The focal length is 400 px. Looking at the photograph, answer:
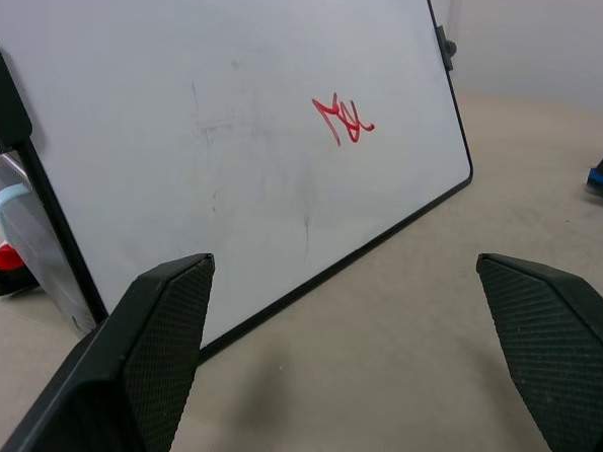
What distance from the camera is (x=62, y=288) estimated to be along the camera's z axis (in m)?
0.143

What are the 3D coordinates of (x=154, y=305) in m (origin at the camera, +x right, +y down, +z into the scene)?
(-0.026, 0.014, 0.069)

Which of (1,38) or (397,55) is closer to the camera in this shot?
(1,38)

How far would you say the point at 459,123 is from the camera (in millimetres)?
287

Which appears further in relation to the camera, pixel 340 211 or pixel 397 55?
pixel 397 55

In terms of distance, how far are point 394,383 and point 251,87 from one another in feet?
0.424

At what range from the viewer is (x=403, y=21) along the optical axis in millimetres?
254

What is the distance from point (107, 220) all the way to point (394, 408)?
0.109 metres

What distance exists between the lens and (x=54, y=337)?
15.8 centimetres

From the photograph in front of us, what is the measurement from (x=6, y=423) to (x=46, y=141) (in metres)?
0.090

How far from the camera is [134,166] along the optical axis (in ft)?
0.441

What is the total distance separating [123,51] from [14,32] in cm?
3.1

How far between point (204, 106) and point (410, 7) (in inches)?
7.16

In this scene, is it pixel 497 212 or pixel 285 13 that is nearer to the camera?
pixel 285 13

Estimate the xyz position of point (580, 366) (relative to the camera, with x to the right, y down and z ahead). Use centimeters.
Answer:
(4.7, 2.4, 6.5)

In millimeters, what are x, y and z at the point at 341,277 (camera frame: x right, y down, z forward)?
(19, 24, 190)

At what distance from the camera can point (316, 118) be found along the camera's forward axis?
19.4 centimetres

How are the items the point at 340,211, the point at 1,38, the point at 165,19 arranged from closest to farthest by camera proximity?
1. the point at 1,38
2. the point at 165,19
3. the point at 340,211

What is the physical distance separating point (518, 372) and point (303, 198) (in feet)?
0.384

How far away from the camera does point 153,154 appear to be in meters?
0.139

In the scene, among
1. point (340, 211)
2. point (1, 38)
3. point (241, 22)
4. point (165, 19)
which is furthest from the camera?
point (340, 211)

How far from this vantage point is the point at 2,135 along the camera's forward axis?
4.21 inches

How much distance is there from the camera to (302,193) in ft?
0.599
